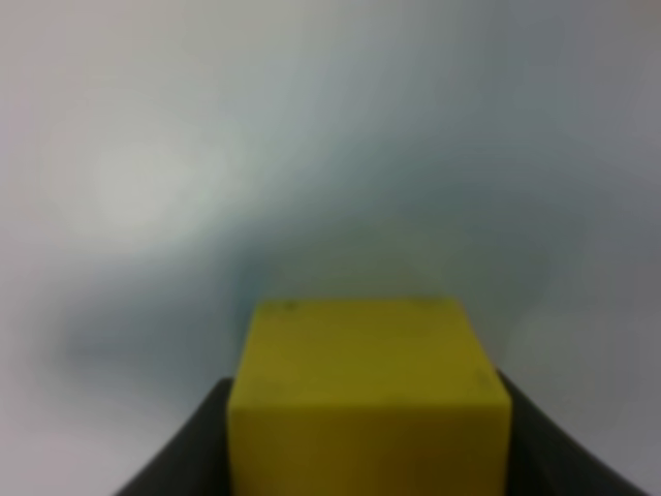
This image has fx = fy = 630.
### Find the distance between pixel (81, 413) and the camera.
Approximately 14.9cm.

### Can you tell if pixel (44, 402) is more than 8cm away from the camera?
yep

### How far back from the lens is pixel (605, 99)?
Estimated at 13.1cm.

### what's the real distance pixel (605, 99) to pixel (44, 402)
Somewhere around 14.1cm.

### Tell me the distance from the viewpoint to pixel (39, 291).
It's roughly 13.9cm from the lens.

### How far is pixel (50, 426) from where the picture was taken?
It's roughly 14.9cm from the lens.

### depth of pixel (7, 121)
Roughly 12.8cm.

